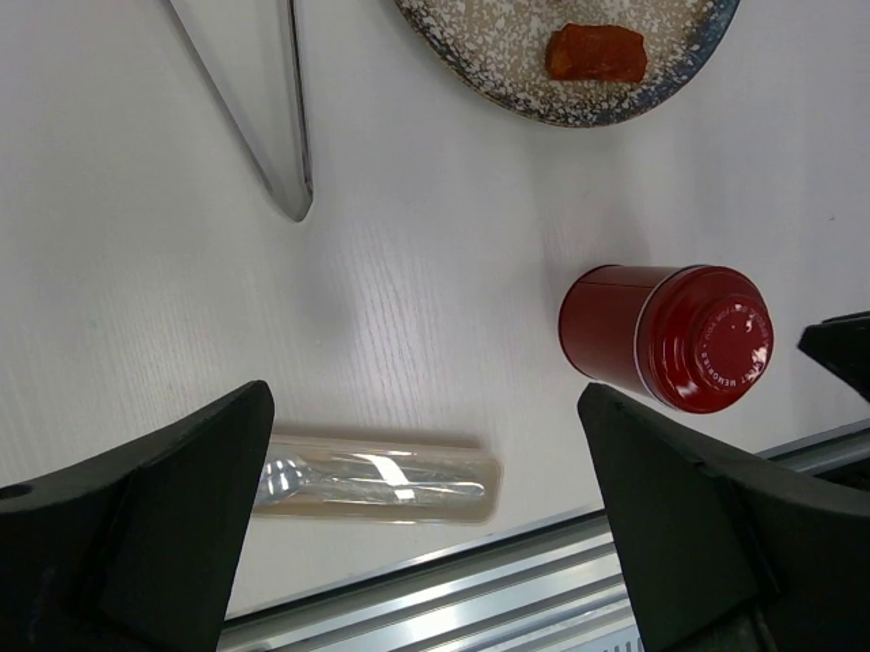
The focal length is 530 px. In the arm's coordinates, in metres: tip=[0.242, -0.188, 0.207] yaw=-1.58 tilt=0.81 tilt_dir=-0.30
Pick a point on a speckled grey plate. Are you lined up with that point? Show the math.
Speckled grey plate: at (491, 41)
Going straight down, the gripper lands at: (343, 331)
Offset right in the image ≈ 0.091 m
Offset up in the image ≈ 0.185 m
Image right, in the arm's axes = (cos(yaw), sin(yaw)) = (cos(-1.58), sin(-1.58)) = (-0.009, -1.000)
Image up, in the arm's axes = (-sin(yaw), cos(yaw)) = (1.000, -0.009)
Move = offset right × image right + offset up × image up = 0.091 × (-0.009, -1.000) + 0.185 × (1.000, -0.009) = (0.184, -0.093) m
New position = tip + move = (0.242, -0.188) + (0.184, -0.093) = (0.426, -0.281) m
Distance to move = √(0.184² + (-0.093)²) = 0.206 m
Lined up (within 0.02 m)? 0.206 ≥ 0.02, so no
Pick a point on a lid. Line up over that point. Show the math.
Lid: at (704, 332)
Going straight down, the gripper lands at: (343, 331)
Offset right in the image ≈ 0.170 m
Offset up in the image ≈ 0.010 m
Image right, in the arm's axes = (cos(yaw), sin(yaw)) = (cos(-1.58), sin(-1.58)) = (-0.009, -1.000)
Image up, in the arm's axes = (-sin(yaw), cos(yaw)) = (1.000, -0.009)
Move = offset right × image right + offset up × image up = 0.170 × (-0.009, -1.000) + 0.010 × (1.000, -0.009) = (0.008, -0.170) m
New position = tip + move = (0.242, -0.188) + (0.008, -0.170) = (0.250, -0.358) m
Distance to move = √(0.008² + (-0.170)²) = 0.170 m
Lined up to begin with (within 0.02 m)? 0.170 ≥ 0.02, so no
